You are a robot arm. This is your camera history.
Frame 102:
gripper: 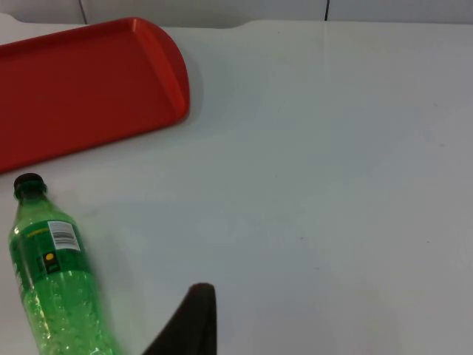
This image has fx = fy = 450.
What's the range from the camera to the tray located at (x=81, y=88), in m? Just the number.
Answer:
0.622
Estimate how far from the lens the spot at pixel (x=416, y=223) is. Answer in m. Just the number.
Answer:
0.476
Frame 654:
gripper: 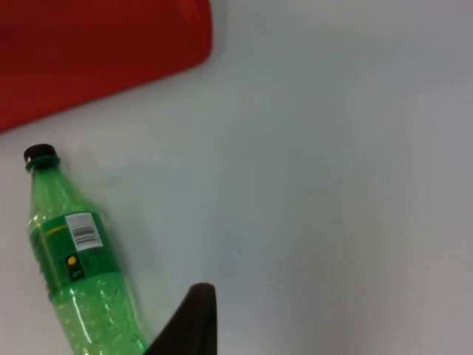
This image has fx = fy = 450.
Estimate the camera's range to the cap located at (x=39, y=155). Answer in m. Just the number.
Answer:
0.421
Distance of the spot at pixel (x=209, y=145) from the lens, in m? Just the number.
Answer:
0.464
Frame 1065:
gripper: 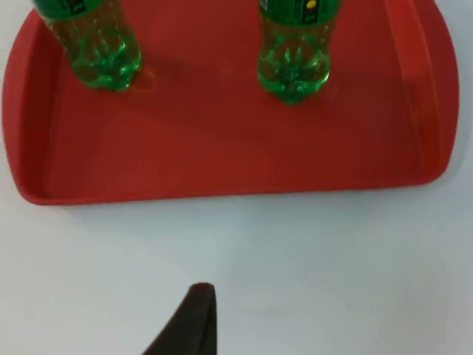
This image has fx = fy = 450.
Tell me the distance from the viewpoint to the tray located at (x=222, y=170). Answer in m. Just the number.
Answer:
0.380
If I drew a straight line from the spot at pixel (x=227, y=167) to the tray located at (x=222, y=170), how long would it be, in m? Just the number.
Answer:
0.005
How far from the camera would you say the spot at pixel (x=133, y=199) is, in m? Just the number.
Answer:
0.365
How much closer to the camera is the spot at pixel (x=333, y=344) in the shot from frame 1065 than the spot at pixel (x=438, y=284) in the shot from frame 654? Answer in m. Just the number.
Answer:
0.085
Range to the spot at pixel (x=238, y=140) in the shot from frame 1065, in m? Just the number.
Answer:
0.391
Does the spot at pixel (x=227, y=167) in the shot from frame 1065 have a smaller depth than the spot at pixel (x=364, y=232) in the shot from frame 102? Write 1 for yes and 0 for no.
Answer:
1
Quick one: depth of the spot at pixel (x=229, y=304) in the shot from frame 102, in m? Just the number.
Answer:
0.420
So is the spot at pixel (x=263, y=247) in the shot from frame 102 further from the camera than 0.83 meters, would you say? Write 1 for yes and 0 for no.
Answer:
0
